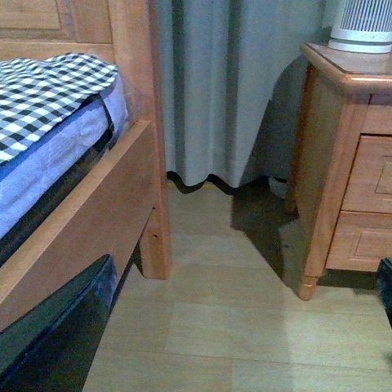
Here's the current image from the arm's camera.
Query: left or right of the gripper, the checked sheet near <19, 107>?
Result: left
Query: 130 millimetres forward along the gripper axis — would that still leave it short of the checked sheet near <19, 107>?
Result: Yes.
